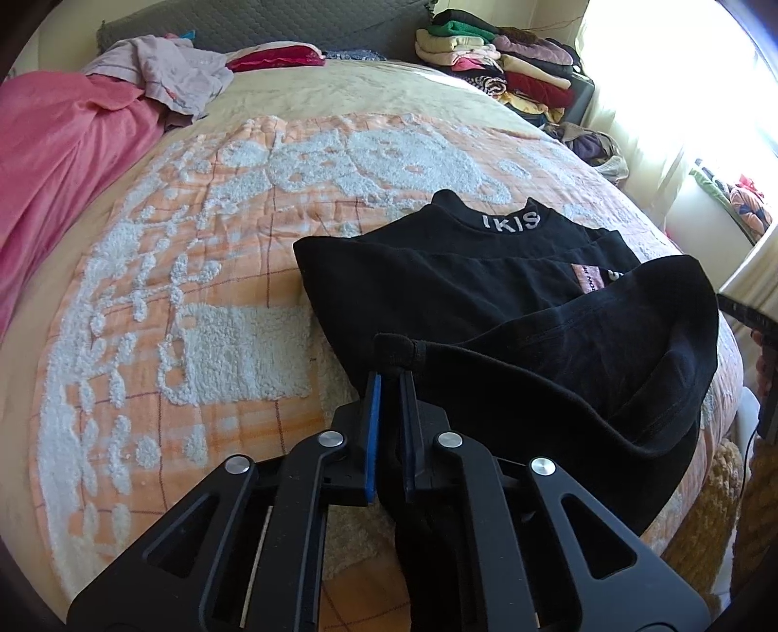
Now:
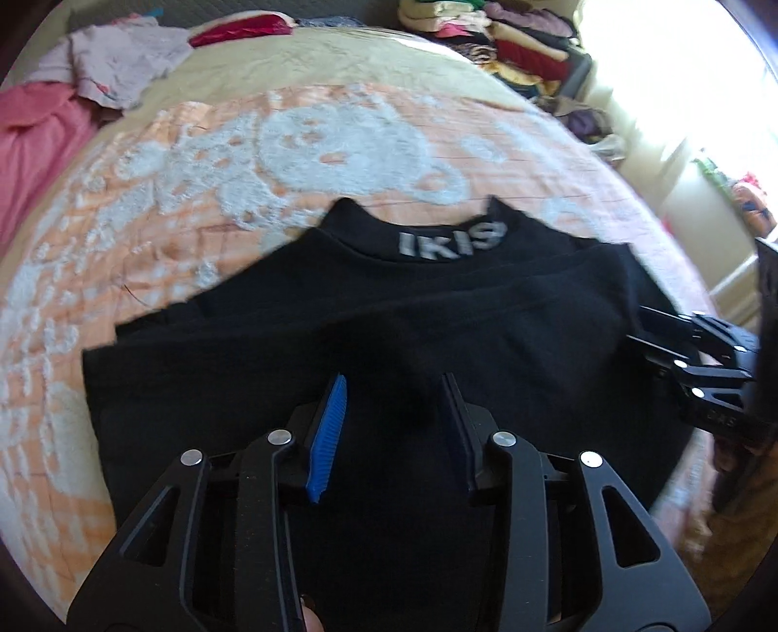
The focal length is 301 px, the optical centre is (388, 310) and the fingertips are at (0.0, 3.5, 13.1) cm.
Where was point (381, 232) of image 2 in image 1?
[471, 213]
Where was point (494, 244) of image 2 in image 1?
[538, 226]
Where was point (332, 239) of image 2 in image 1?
[446, 212]
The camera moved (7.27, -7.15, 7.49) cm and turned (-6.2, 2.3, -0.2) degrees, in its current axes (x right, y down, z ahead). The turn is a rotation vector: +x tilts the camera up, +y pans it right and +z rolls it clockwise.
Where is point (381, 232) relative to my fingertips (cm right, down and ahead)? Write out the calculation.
Same point in image 1: (471, 213)
Lens distortion: too large to triangulate
Depth by eye ~ 18.2 cm
Right of the camera = (x - centre x) * depth / focal length = (381 - 388) * 18.2 / 301 = -0.4 cm
Down from the camera = (y - centre y) * depth / focal length = (232 - 310) * 18.2 / 301 = -4.7 cm
Offset = (right, down, depth) - fingertips = (-0.4, -4.7, 18.2) - (0.0, 3.5, 13.1) = (-0.4, -8.2, 5.1) cm
Between the fingers? no
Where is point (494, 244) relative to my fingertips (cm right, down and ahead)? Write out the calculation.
Same point in image 1: (538, 226)
Lens distortion: too large to triangulate
Depth by eye ~ 20.5 cm
Right of the camera ~ 7.7 cm
Down from the camera ~ -4.8 cm
Offset = (right, down, depth) - fingertips = (7.7, -4.8, 20.5) - (0.0, 3.5, 13.1) = (7.7, -8.3, 7.4) cm
Between the fingers? no
